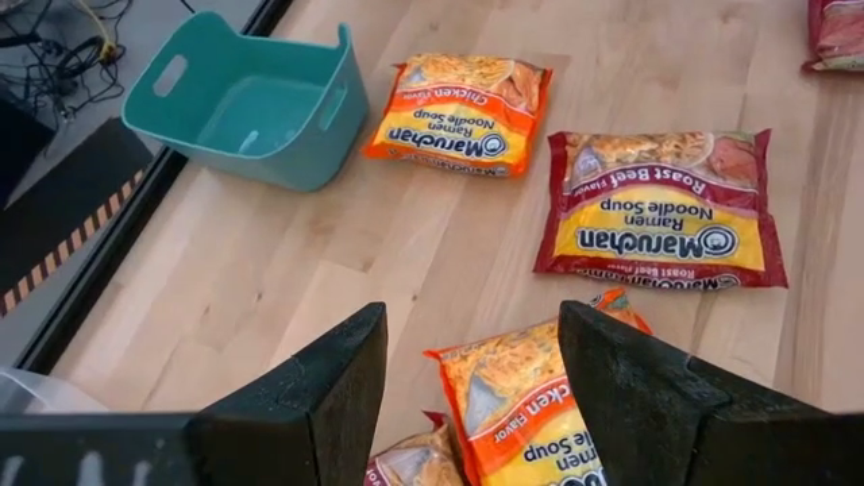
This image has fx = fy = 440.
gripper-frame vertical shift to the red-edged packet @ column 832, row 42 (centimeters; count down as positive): -8.8
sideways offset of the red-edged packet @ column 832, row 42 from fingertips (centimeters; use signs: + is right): 27.6
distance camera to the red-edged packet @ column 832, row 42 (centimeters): 31.4
